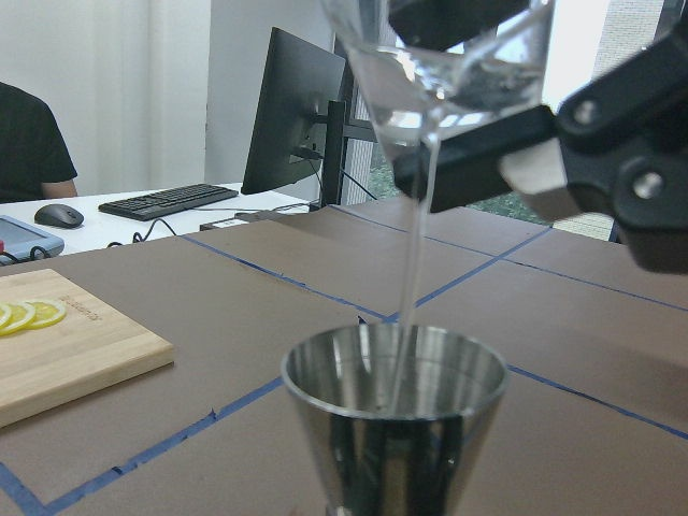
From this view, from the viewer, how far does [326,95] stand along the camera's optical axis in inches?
49.71

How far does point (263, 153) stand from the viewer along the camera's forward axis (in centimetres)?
100.8

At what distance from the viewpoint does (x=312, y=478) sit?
1.108 feet

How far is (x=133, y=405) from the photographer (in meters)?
0.387

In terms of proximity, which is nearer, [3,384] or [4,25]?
[3,384]

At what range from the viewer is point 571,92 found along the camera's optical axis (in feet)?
0.490

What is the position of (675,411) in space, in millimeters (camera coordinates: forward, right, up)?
(478, 318, -144)

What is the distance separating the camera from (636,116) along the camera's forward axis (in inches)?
5.27

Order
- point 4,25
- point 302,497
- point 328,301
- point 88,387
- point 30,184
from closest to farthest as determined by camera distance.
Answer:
point 302,497 < point 88,387 < point 328,301 < point 30,184 < point 4,25

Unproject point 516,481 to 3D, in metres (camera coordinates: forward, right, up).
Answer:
(0.359, 0.124, -0.158)

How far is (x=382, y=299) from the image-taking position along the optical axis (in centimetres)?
65.6

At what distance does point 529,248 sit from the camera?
3.301ft

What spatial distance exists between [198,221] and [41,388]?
37.47 inches

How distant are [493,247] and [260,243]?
1.507ft

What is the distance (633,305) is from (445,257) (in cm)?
29.7

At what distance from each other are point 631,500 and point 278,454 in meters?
0.253

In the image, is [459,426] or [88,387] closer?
[459,426]

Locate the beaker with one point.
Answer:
[440, 65]

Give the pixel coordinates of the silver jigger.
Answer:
(392, 430)
